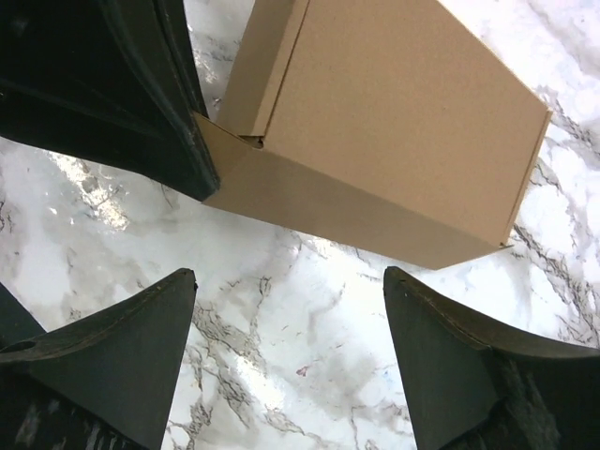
Q: Say the depth of the box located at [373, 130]. (in inches) Leave out the unit.
A: 6.2
Q: Which way is the box, left or right of the gripper jaws?
A: right
